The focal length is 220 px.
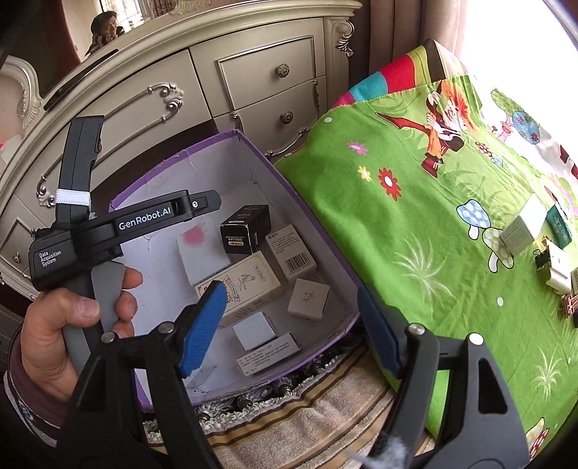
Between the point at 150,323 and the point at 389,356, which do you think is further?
the point at 150,323

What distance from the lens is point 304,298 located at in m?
0.238

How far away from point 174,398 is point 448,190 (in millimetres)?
296

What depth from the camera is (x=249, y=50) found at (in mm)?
288

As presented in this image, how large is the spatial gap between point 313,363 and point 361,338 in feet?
0.158

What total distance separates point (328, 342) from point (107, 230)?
0.165 meters

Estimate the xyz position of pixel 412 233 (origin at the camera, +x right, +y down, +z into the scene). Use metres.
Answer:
(0.114, 0.009, 0.191)

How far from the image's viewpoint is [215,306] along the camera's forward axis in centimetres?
9.7

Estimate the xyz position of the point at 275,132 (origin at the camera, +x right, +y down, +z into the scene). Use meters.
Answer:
(-0.037, -0.197, 0.451)

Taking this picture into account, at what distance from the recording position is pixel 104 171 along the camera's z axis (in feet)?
1.009

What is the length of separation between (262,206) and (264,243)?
57mm

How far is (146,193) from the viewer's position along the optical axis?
300 mm

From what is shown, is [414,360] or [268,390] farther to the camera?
[268,390]

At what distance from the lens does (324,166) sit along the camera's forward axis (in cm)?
21.4

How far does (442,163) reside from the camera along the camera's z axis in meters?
0.245

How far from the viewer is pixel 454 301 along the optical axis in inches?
6.00

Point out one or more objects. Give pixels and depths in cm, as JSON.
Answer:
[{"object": "thin printed box", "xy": [267, 354], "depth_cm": 21.4}, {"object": "white cube", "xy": [253, 330], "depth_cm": 22.1}, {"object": "barcoded box", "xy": [293, 252], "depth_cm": 27.3}, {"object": "small square box", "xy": [309, 299], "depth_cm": 23.7}, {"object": "dresser", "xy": [253, 71], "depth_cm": 32.4}]
